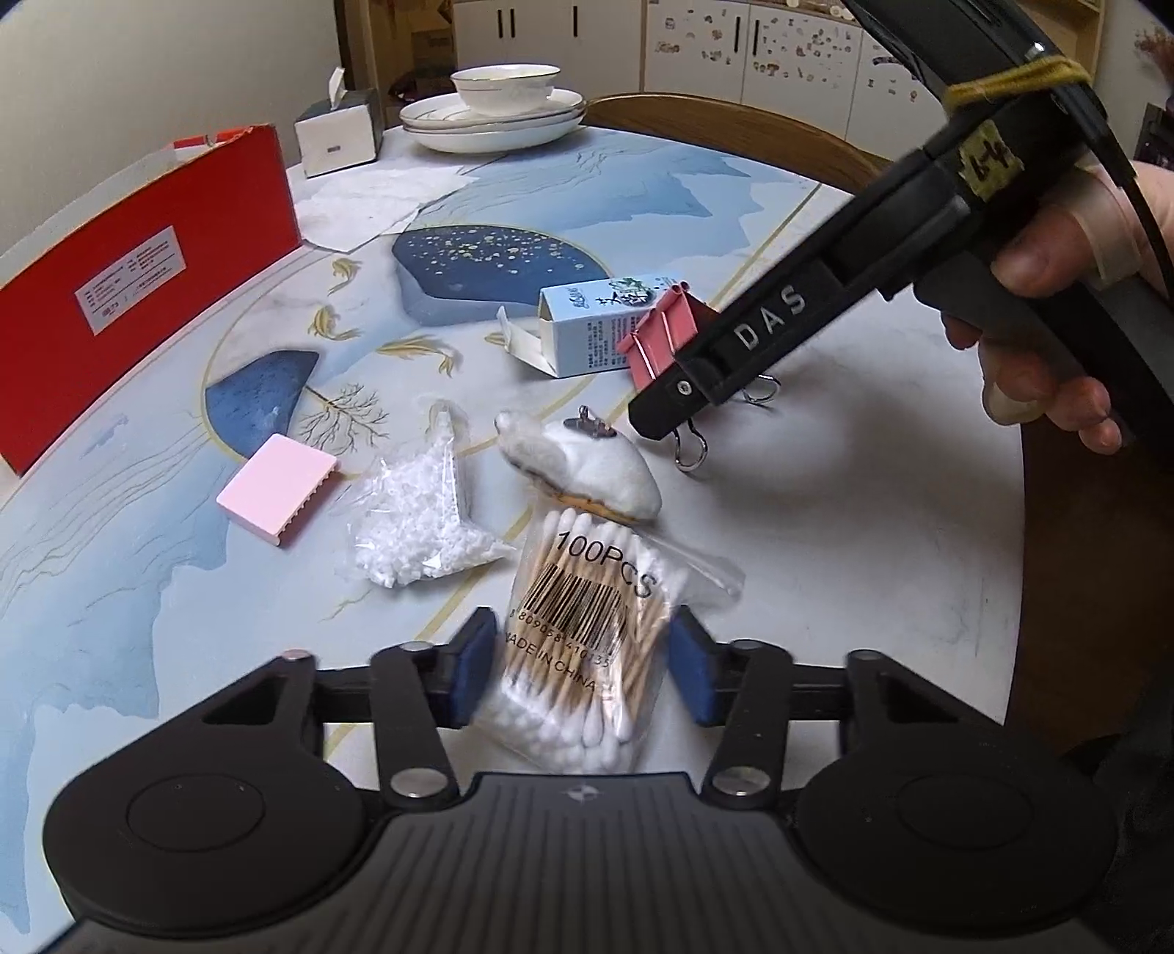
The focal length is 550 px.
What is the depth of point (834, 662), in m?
0.16
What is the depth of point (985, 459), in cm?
22.0
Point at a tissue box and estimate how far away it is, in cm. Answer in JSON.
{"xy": [585, 319], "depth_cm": 23.0}
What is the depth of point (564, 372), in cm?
24.8
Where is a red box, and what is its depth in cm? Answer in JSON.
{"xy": [156, 246], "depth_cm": 25.2}
